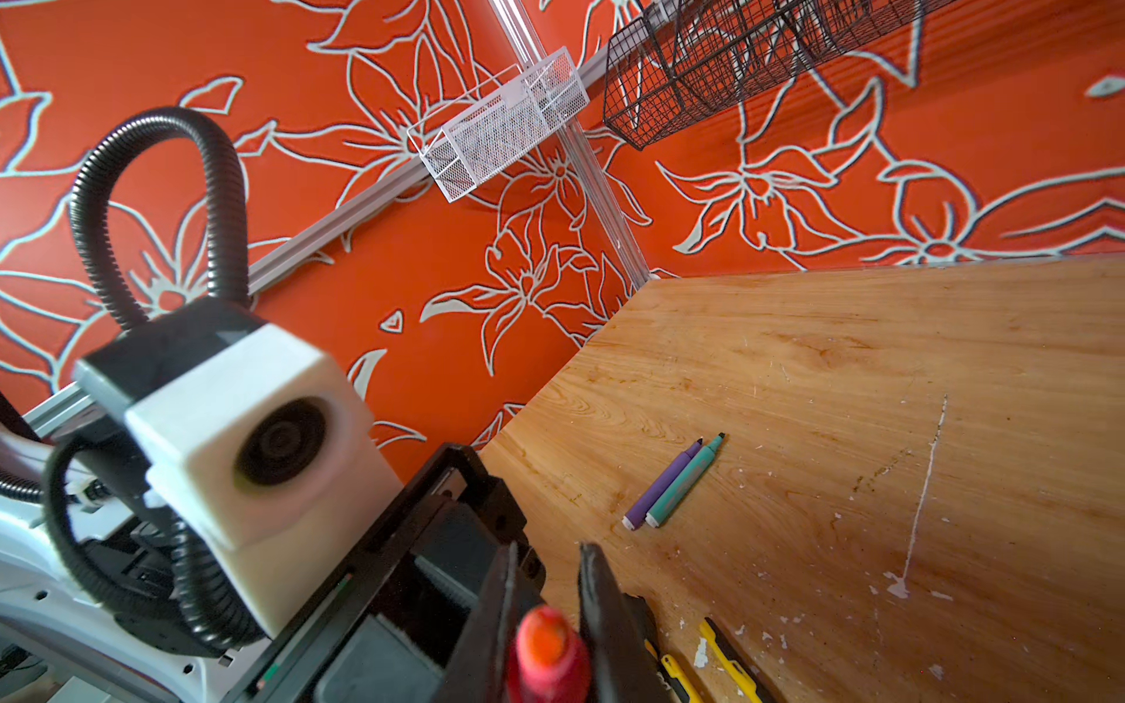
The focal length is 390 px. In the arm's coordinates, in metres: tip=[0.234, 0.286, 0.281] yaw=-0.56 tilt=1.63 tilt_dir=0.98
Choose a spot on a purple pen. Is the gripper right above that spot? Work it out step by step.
Purple pen: pixel (660, 487)
Going straight down, the gripper lands: below the picture
Gap right in the picture ≈ -0.010 m
Gap up in the picture ≈ 0.259 m
Picture right, in the arm's axes = (cos(yaw), sin(yaw)) = (cos(-0.56), sin(-0.56)) = (0.847, -0.531)
Picture up, in the arm's axes = (-sin(yaw), cos(yaw)) = (0.531, 0.847)
Move = gap right × picture right + gap up × picture up = -0.010 × (0.847, -0.531) + 0.259 × (0.531, 0.847) = (0.129, 0.225) m
Target = tip + move = (0.234, 0.286) + (0.129, 0.225) = (0.363, 0.511) m
Length of the move = √(0.129² + 0.225²) = 0.259 m
Lined up (within 0.02 m)? 0.259 ≥ 0.02, so no
